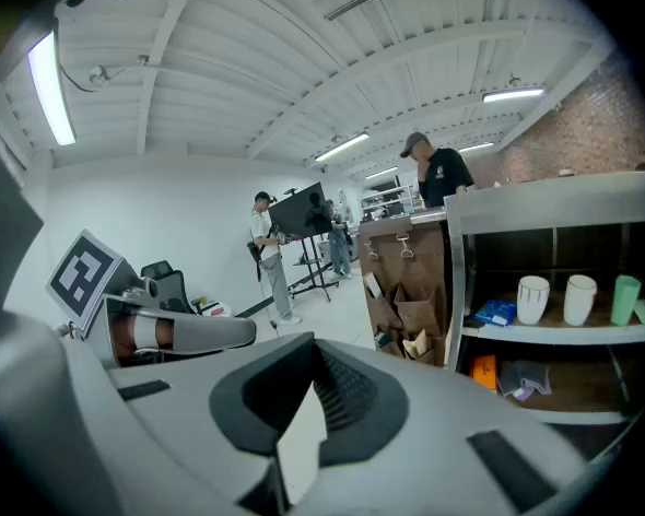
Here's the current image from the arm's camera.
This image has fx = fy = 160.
what depth is the surface at (212,232) at
Roughly is fine. Tell me briefly. Answer: The depth is 2.1 m.
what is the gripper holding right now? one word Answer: nothing
Which one is closer to the lens, the surface at (221,236) or the surface at (391,282), in this image? Tell me briefly. Answer: The surface at (391,282) is nearer.
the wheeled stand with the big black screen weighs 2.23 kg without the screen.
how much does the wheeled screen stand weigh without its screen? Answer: it weighs 2.23 kg without the screen.
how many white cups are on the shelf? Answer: there are two white cups on the shelf.
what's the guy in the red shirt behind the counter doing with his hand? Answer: his shirt is black; hand's at his face
camera distance: the surface at (308,218) less than the spot located at (406,303)? Answer: no
Give me the range from the camera to the surface at (459,278). Roughly is fine. Tell me briefly. Answer: Roughly 0.3 m from the viewpoint.
